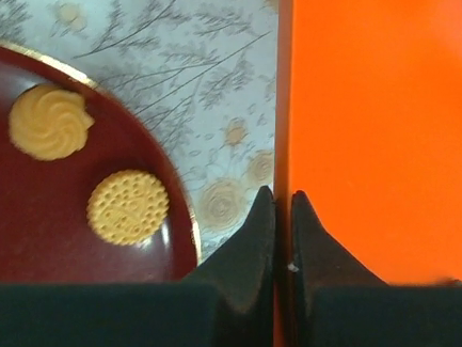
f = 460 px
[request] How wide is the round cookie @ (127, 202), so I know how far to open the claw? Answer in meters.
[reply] 0.048
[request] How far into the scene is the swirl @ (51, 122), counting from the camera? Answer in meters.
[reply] 0.249
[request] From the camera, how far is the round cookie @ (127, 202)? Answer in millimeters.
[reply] 282
